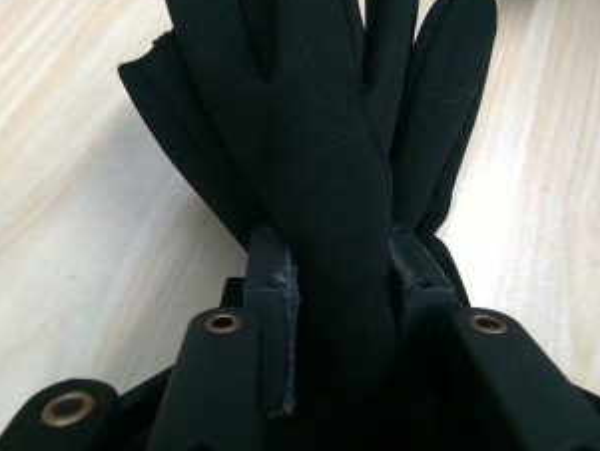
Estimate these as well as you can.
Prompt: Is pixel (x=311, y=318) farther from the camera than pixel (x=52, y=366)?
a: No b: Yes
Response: a

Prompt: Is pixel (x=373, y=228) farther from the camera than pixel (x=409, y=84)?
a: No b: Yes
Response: a

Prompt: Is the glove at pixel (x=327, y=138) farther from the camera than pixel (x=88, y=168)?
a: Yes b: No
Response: b

